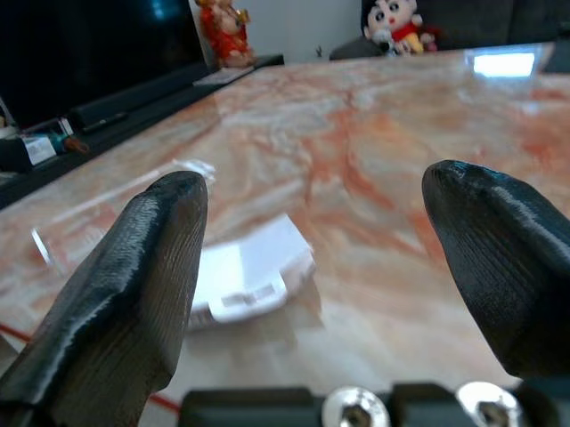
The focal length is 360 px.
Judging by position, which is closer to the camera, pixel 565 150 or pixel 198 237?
pixel 198 237

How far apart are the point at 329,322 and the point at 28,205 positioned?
442 millimetres

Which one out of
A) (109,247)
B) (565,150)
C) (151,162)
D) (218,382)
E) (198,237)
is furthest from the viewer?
(151,162)

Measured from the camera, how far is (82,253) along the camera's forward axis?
349 millimetres

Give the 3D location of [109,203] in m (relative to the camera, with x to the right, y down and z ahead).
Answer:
(-0.210, -0.009, 0.432)

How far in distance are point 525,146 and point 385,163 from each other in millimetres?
147

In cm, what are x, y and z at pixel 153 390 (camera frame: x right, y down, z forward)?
(-2.4, 3.4, 6.8)

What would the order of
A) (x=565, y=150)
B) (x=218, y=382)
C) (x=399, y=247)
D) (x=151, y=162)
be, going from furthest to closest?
(x=151, y=162)
(x=565, y=150)
(x=399, y=247)
(x=218, y=382)

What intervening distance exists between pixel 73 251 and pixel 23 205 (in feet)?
0.60

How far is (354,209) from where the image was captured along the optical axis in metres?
0.33

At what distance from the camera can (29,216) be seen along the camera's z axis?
1.441 feet

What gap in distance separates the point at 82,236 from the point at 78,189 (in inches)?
5.55

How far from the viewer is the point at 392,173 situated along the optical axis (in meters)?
0.38

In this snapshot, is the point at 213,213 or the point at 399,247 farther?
the point at 213,213

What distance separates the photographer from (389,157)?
410 millimetres

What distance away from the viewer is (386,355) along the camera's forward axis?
8.09 inches

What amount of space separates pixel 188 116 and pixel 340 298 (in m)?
0.56

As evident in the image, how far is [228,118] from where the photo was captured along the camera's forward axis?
2.108 feet

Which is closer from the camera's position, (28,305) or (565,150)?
(28,305)

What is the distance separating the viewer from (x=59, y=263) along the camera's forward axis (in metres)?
0.34

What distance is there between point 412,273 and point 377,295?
33mm

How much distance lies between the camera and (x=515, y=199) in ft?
0.22

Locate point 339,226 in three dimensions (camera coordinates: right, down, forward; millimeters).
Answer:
(49, 14, 315)
